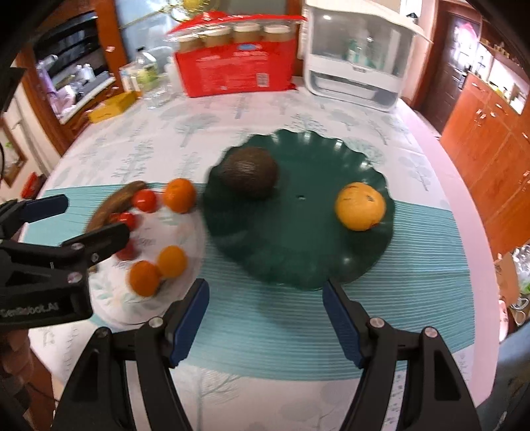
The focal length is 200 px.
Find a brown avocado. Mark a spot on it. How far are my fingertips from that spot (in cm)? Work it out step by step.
Where the fingertips would meet: at (267, 283), depth: about 12.9 cm
Brown avocado: at (250, 172), depth: about 21.2 cm
Forward = object depth - fingertip depth = 21.2 - 12.9 = 8.3 cm
Right of the fingertips: about -1.7 cm
Down from the fingertips: about -9.5 cm
Distance = sqrt(forward^2 + right^2 + down^2) = sqrt(8.3^2 + (-1.7)^2 + (-9.5)^2) = 12.7 cm
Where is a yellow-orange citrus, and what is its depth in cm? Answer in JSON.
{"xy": [360, 206], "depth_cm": 18.9}
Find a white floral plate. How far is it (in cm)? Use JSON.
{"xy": [132, 308], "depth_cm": 18.6}
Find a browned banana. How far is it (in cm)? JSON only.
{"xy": [116, 206], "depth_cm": 23.1}
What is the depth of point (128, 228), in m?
0.11
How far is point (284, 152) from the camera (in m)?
0.29
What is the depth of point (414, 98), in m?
1.85
